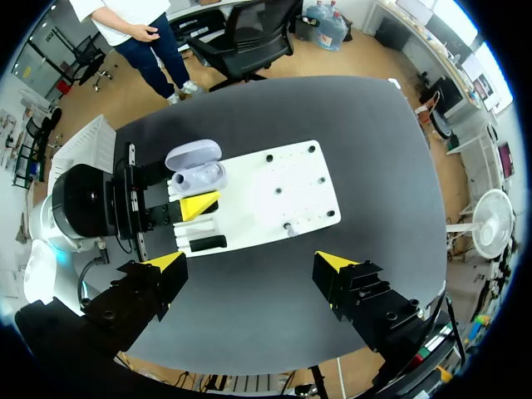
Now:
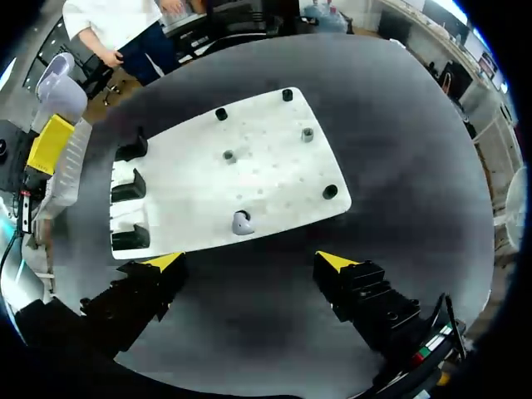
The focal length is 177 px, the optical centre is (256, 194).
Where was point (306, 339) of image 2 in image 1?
[316, 291]
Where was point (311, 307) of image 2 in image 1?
hidden
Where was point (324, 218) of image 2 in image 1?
[324, 227]
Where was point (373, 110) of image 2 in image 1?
[361, 159]
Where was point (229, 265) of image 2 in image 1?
[277, 252]
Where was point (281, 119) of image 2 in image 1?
[306, 166]
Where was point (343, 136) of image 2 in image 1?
[340, 179]
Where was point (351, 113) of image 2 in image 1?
[347, 162]
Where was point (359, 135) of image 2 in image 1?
[349, 178]
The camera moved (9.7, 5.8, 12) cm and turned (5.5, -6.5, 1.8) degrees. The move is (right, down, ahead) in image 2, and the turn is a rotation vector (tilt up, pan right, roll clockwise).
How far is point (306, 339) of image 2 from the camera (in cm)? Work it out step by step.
In image 1: (316, 291)
Lens distortion: too large to triangulate
Depth ~ 12.3 cm
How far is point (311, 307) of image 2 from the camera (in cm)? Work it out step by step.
In image 1: hidden, so can't triangulate
Depth ~ 13.2 cm
